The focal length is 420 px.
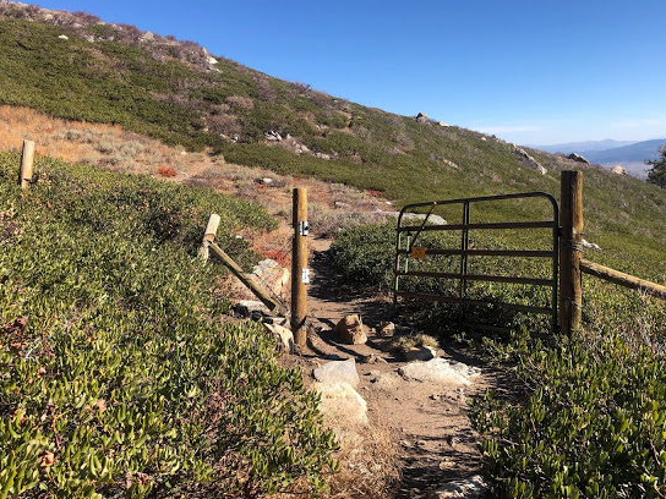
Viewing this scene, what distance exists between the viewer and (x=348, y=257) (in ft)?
33.0

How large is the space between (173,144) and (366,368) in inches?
860

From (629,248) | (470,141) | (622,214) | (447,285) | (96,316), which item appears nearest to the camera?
(96,316)

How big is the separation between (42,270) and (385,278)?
6040mm

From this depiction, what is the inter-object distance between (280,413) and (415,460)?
1569 mm

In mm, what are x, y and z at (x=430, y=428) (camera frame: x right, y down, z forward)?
(958, 1767, 4122)

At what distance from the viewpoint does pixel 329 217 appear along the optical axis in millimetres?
15738

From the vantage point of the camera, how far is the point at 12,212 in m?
5.95

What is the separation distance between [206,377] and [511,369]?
348 cm

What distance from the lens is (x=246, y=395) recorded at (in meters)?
2.57

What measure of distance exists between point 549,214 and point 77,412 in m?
23.9

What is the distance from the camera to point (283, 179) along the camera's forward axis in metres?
21.4

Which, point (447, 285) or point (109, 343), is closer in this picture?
point (109, 343)

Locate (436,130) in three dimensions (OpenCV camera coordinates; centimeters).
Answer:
(1066, -1233, 4306)

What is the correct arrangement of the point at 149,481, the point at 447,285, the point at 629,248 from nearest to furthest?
the point at 149,481
the point at 447,285
the point at 629,248

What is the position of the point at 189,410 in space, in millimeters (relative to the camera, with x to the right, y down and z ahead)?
(-843, 942, 2426)

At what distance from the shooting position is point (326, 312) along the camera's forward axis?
314 inches

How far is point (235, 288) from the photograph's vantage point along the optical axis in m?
7.69

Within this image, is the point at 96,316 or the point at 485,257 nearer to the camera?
the point at 96,316

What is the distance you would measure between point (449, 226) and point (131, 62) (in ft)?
114

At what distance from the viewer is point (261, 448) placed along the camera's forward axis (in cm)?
248

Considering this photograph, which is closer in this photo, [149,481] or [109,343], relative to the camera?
[149,481]

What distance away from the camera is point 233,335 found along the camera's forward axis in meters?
3.25
